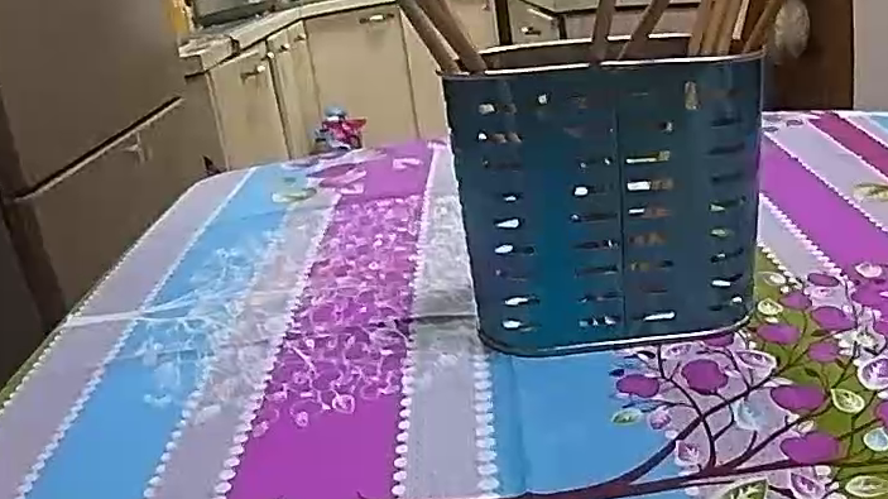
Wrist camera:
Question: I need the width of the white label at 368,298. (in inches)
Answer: not visible

